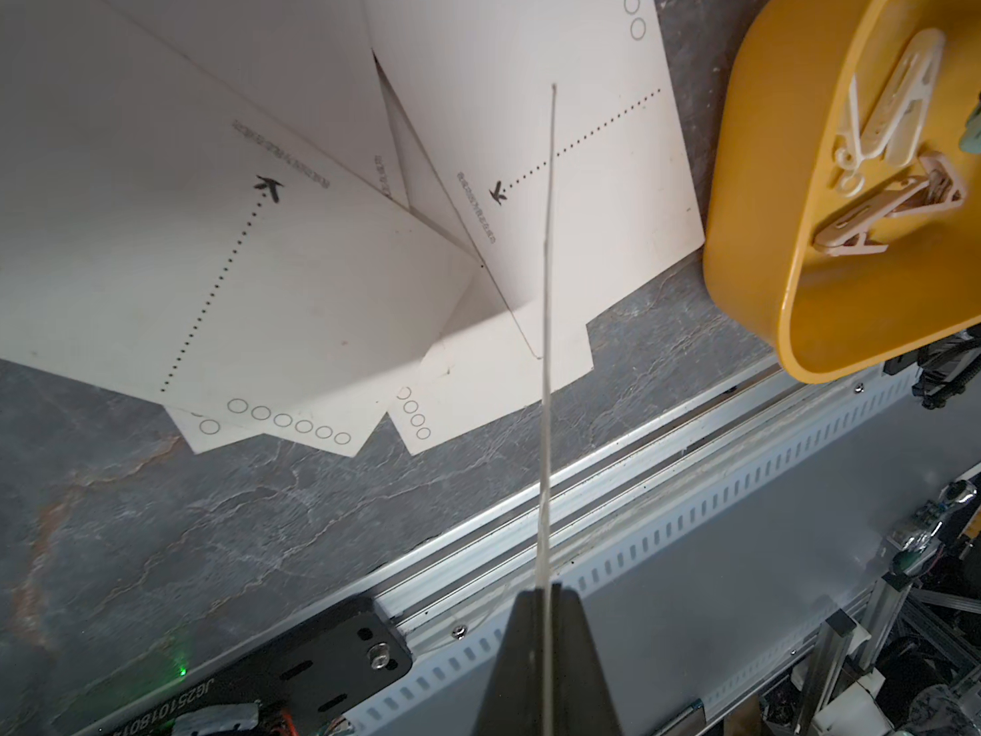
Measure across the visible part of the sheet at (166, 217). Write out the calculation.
Real size ≈ 9.8 cm
Edge pixels: (116, 390), (208, 76)
Size in pixels = √((208 - 116)² + (390 - 76)²) = 327 px
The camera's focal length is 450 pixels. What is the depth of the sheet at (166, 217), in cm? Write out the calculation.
Distance from the camera = focal length · real size / size in pixels = 450 · 9.8 / 327 = 13.5 cm
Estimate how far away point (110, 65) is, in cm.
11.5
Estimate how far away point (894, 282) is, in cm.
27.3
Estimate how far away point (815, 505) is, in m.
0.43
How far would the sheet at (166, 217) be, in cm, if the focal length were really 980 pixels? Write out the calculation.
Distance from the camera = focal length · real size / size in pixels = 980 · 9.8 / 327 = 29.4 cm
